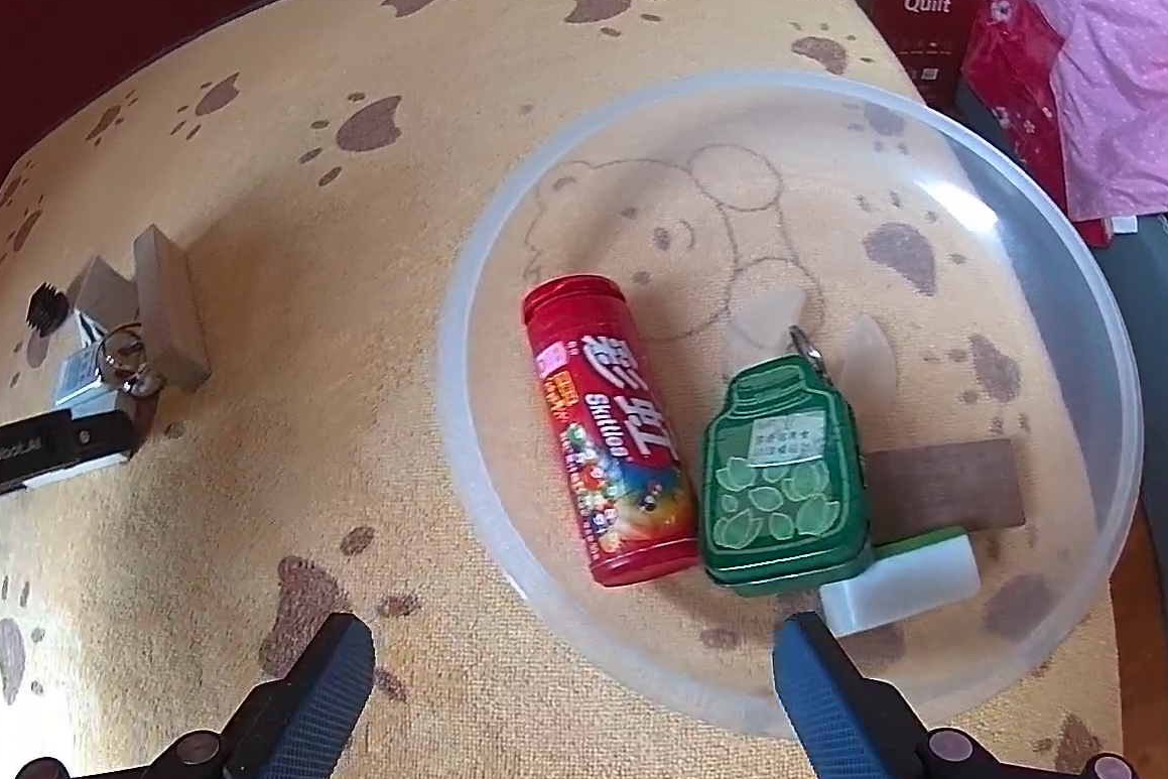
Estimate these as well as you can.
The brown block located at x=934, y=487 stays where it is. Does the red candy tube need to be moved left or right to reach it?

Right

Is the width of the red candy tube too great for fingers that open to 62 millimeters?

No

